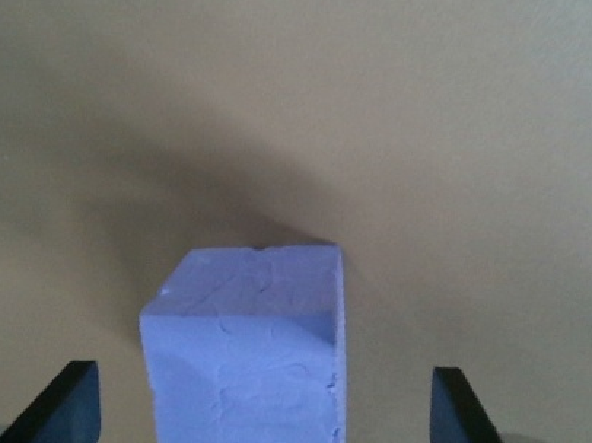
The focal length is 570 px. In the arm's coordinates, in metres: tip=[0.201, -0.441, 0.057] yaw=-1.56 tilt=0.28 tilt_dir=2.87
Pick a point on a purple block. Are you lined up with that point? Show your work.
Purple block: pixel (244, 335)
Spot straight below the gripper: (266, 394)
Offset right in the picture ~ -0.005 m
Offset up in the picture ~ 0.022 m
Picture right, in the arm's axes = (cos(yaw), sin(yaw)) = (cos(-1.56), sin(-1.56)) = (0.011, -1.000)
Picture up, in the arm's axes = (-sin(yaw), cos(yaw)) = (1.000, 0.011)
Move = offset right * picture right + offset up * picture up = -0.005 * (0.011, -1.000) + 0.022 * (1.000, 0.011) = (0.022, 0.005) m
Goal = tip + move = (0.201, -0.441) + (0.022, 0.005) = (0.223, -0.436) m
Distance to move = sqrt(0.022**2 + 0.005**2) = 0.023 m
Lined up (within 0.02 m)? 0.023 >= 0.02, so no
